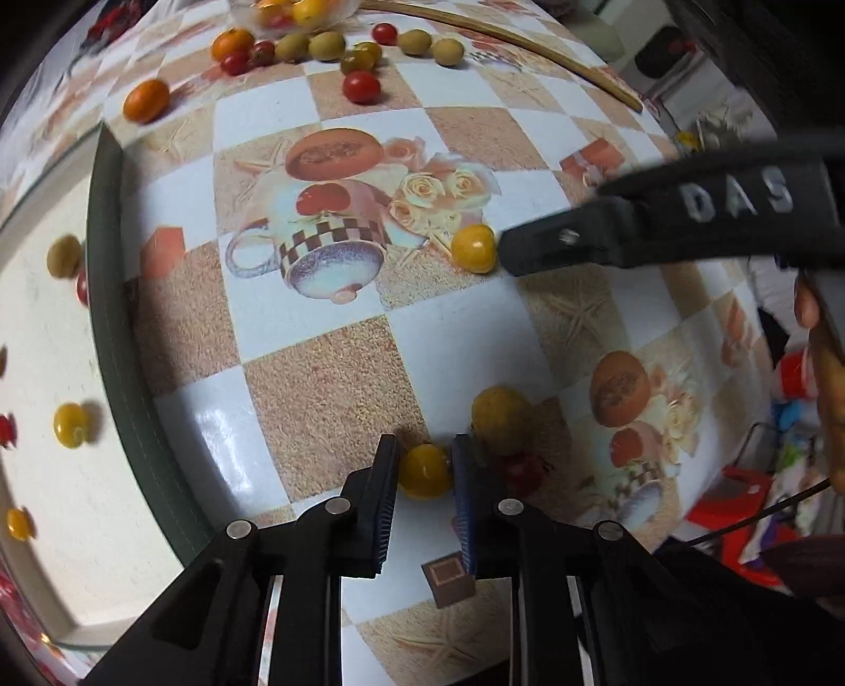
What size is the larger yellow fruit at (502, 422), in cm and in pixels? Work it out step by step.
Actual size ≈ 2.8 cm
Opposite edges: (502, 385), (502, 456)
Size in the image = 456 - 385 = 71 px
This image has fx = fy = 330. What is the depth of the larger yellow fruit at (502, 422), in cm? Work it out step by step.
Distance from the camera = focal length * actual size / size in the image = 330 * 2.8 / 71 = 13.0 cm
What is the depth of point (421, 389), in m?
0.136
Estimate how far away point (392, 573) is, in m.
0.119
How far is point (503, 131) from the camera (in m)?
0.172
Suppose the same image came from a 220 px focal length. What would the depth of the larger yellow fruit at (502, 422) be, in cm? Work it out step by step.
Distance from the camera = focal length * actual size / size in the image = 220 * 2.8 / 71 = 8.7 cm
